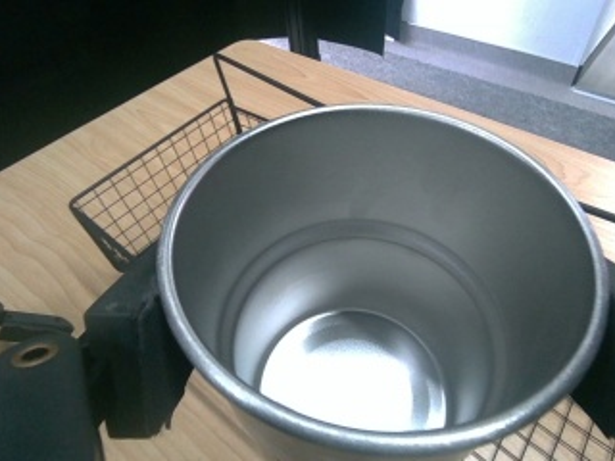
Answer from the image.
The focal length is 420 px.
Identify the one closer to the camera: the point at (256,258) or the point at (54,106). Answer in JSON.
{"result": "point at (256,258)"}
Estimate the distance between the camera and the point at (379,312). Give it in inches. Answer in JSON.
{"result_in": 5}
Can you see the cup? Answer in JSON.
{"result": true}
